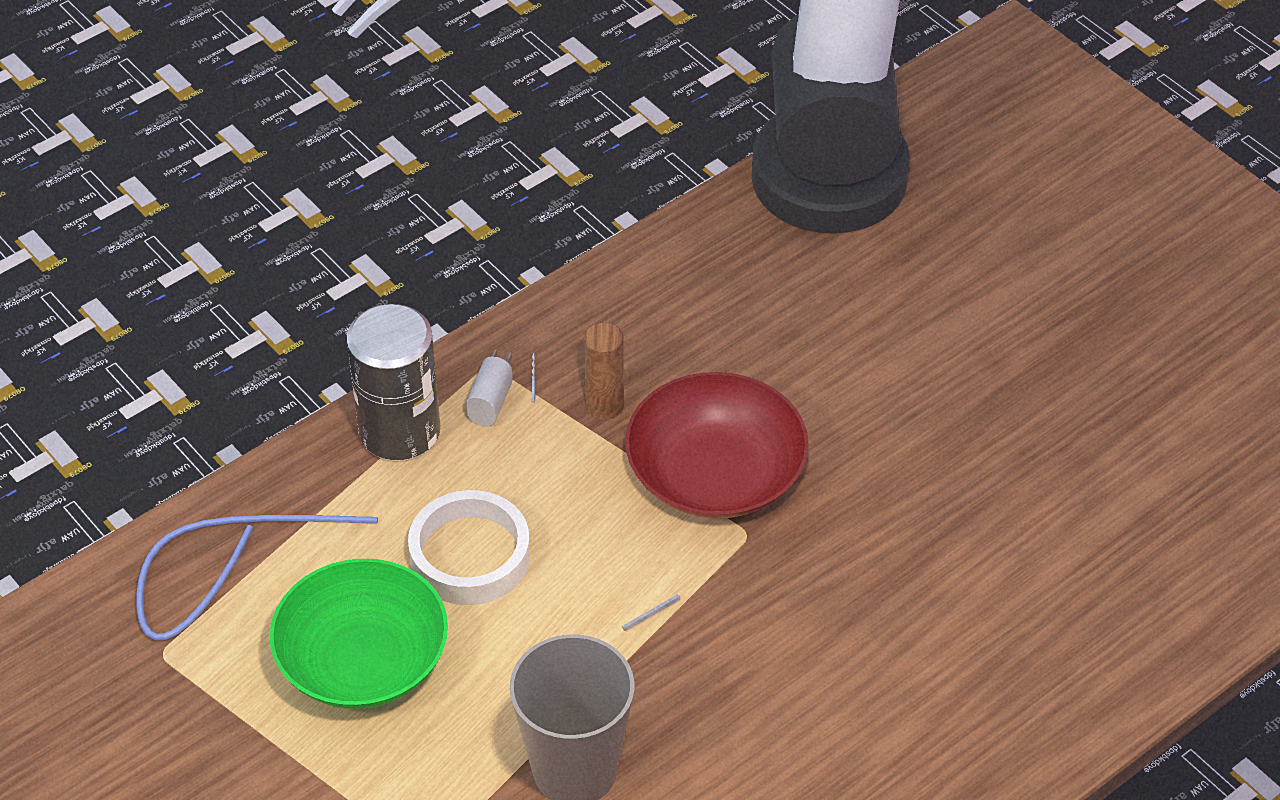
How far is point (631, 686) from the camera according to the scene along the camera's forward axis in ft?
6.09

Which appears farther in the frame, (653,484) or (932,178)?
(932,178)

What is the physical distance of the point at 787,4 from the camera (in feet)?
11.99

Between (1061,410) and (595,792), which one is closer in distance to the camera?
(595,792)

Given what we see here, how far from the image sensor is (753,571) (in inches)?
80.99

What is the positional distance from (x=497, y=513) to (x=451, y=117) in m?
1.52

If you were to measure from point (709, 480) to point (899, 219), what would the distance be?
1.112 feet

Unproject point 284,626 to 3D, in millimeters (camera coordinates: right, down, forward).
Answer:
(-267, 170, 1989)

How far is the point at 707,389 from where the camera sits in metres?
2.14

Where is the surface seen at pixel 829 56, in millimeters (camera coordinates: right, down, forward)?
(155, -281, 2170)

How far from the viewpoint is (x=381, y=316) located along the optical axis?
6.765ft

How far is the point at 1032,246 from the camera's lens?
2280 mm

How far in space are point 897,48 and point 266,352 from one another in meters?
0.97

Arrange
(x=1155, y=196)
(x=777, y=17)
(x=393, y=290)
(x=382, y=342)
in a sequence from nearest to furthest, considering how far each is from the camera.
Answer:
(x=382, y=342)
(x=1155, y=196)
(x=393, y=290)
(x=777, y=17)

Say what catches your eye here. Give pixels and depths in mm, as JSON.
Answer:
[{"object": "bowl", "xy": [358, 633], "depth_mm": 2013}, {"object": "cylinder", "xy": [604, 370], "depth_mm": 2107}]

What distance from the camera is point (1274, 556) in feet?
6.78

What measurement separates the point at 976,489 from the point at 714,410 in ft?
0.72

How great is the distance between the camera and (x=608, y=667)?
189.1cm
